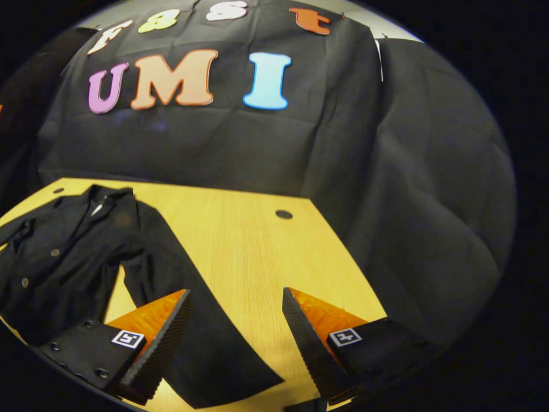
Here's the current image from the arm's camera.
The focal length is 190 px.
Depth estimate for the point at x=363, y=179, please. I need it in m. 0.775
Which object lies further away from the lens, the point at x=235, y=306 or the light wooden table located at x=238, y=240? light wooden table located at x=238, y=240
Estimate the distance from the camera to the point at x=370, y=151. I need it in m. 0.723
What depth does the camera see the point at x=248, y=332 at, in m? 0.199
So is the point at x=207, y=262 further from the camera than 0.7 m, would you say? No.
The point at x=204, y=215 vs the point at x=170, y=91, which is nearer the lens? point at x=204, y=215
